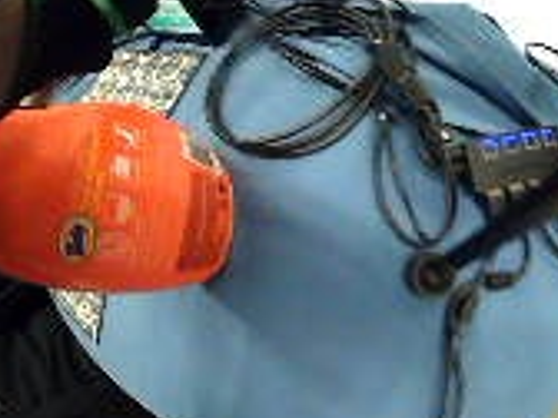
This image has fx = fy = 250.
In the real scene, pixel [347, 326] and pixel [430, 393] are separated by 95mm, point to point.
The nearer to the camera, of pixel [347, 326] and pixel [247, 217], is pixel [347, 326].
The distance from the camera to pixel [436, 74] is 187mm.
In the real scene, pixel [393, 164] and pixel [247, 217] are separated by 125mm, point to point.
